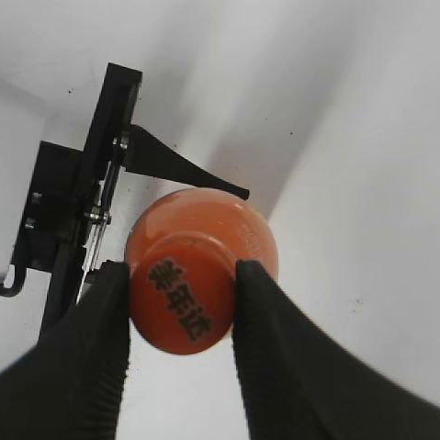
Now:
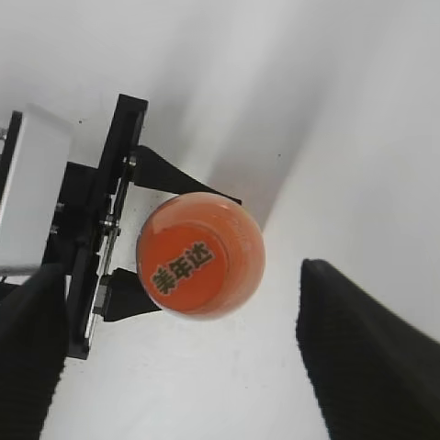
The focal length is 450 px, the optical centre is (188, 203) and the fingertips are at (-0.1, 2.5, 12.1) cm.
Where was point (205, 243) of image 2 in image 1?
[207, 265]
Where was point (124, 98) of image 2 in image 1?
[114, 69]
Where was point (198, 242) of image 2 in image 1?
[199, 262]
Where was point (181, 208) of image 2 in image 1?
[179, 211]
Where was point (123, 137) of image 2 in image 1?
[113, 115]
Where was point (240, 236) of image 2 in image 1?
[251, 249]
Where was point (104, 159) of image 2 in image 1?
[90, 140]
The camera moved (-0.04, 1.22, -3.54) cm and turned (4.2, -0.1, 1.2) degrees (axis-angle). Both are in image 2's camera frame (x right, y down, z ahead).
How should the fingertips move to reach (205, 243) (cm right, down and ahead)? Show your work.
In image 1: (207, 265)
Lens distortion: small
Without the rotation = (207, 265) rotated by (-4.2, 0.1, -1.2) degrees = (210, 299)
Parallax in y = 299 - 243 = 56 px
Pixels from centre = 299 - 203 = 96 px
Depth = (focal length × move down - pixels from centre × move ahead) / parallax = (450 × 1.22 - 96 × (-3.54)) / 56 = (549 - (-339.84)) / 56 = 888.84 / 56 = 15.9 cm
Right of the camera = (x - centre x) × depth / focal length = (205 - 188) × 15.9 / 450 = 0.6 cm
Down from the camera = (y - centre y) × depth / focal length = (243 - 203) × 15.9 / 450 = 1.4 cm
Offset = (right, down, depth) - fingertips = (0.6, 1.4, 15.9) - (-0.1, 2.5, 12.1) = (0.7, -1.1, 3.8) cm
If I closed now, would that point be between the fingertips? no
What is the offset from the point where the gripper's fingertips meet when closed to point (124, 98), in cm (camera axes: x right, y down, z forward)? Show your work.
In image 1: (114, 69)
Lens distortion: small
Without the rotation = (114, 69) rotated by (-4.2, 0.1, -1.2) degrees = (114, 106)
Parallax in x = 114 - 124 = -10 px
Pixels from centre = 114 - 188 = -74 px
Depth = (focal length × move right - pixels from centre × move ahead) / parallax = (450 × (-0.04) - (-74) × (-3.54)) / (-10) = (-18 - 261.96) / (-10) = -279.96 / (-10) = 28.0 cm
Right of the camera = (x - centre x) × depth / focal length = (124 - 188) × 28.0 / 450 = -4.0 cm
Down from the camera = (y - centre y) × depth / focal length = (98 - 203) × 28.0 / 450 = -6.5 cm
Offset = (right, down, depth) - fingertips = (-4.0, -6.5, 28.0) - (-0.1, 2.5, 12.1) = (-3.9, -9.0, 15.9) cm
If I closed now, would that point be between the fingertips? no
